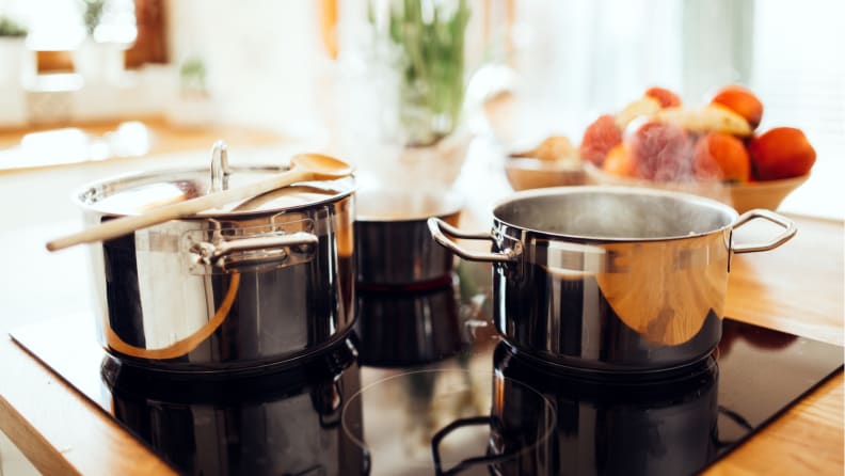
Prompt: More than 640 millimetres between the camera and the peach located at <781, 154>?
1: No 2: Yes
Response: 2

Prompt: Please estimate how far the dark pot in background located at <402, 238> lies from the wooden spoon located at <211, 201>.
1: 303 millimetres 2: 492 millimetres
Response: 1

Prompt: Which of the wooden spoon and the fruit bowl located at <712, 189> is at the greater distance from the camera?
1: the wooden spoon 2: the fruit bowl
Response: 2

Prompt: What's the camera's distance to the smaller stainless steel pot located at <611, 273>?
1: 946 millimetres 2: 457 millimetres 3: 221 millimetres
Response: 1

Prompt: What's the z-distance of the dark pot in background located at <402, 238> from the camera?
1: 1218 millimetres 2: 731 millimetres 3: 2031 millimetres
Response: 1

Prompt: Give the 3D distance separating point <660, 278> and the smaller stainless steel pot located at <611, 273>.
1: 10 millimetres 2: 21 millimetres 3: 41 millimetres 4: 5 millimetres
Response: 3

